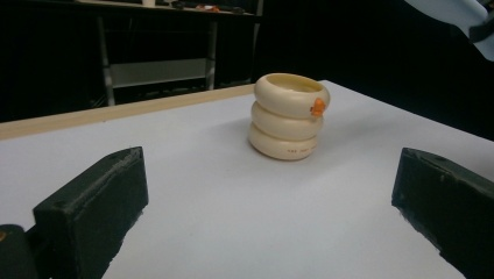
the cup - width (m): 0.10
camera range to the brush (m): 0.25
